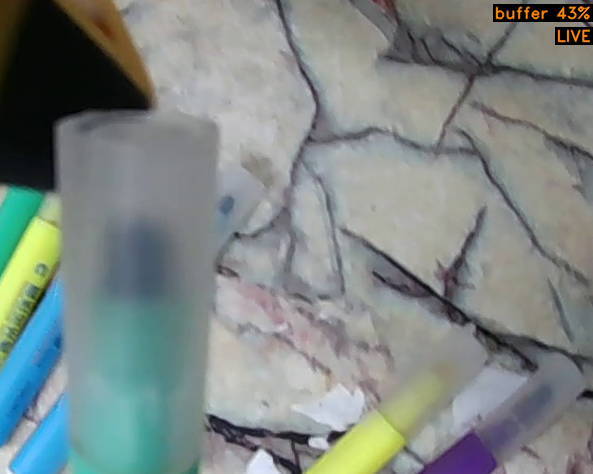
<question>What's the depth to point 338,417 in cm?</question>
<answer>Close to 21.8 cm.</answer>
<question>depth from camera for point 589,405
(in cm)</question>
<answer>It's roughly 20.5 cm from the lens.</answer>
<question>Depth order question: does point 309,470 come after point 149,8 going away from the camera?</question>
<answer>no</answer>
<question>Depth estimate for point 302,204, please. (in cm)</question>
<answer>Depth: 23.7 cm.</answer>
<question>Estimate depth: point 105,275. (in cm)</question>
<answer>Its depth is about 6.1 cm.</answer>
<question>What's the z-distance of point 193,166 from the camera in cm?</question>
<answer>Somewhere near 6.0 cm.</answer>
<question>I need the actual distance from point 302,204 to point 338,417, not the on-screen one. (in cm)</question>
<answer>7.1 cm or so.</answer>
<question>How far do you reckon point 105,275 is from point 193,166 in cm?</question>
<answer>My estimate is 1.2 cm.</answer>
